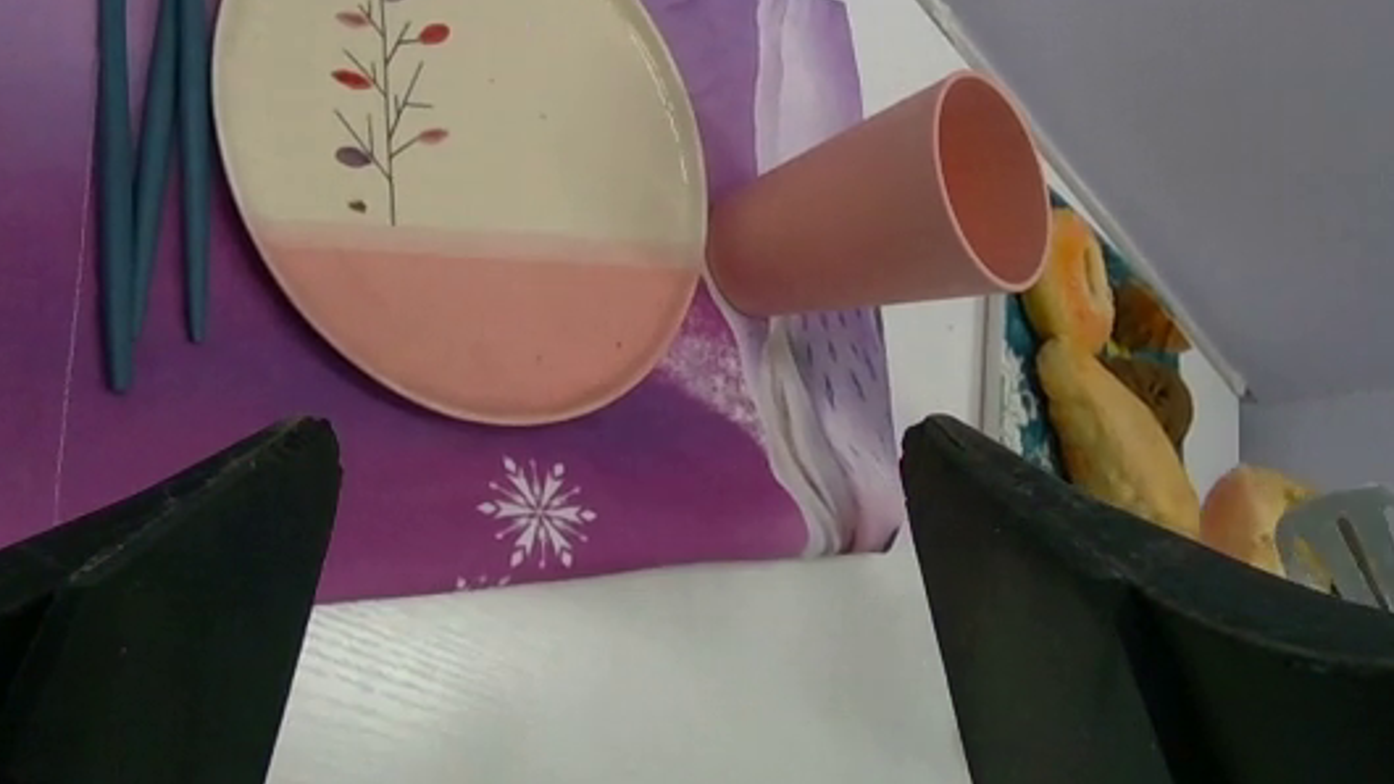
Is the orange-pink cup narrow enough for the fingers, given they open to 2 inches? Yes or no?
no
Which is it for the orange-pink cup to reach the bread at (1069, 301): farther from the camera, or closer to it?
farther
